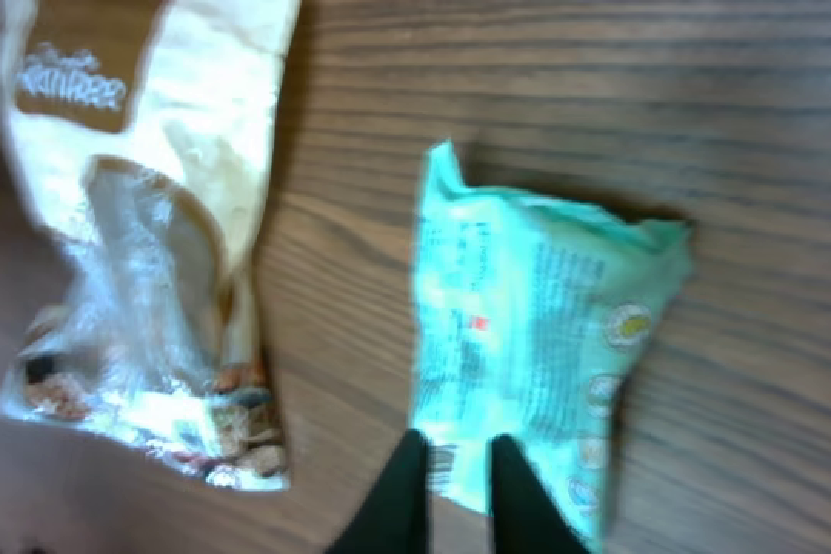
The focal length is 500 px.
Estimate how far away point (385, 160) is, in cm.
17.4
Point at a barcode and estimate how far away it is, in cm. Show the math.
Position in the image: (442, 459)
Edges: (437, 493), (445, 446)
Size in pixels = √((445 − 437)² + (493 − 446)²) = 48 px
Physical size ≈ 1.4 cm
Depth = focal length × physical size / size in pixels = 500 × 1.4 / 48 = 14.6 cm
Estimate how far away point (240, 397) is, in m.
0.215
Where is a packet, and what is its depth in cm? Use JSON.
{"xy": [548, 282], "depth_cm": 12.6}
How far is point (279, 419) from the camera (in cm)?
23.4
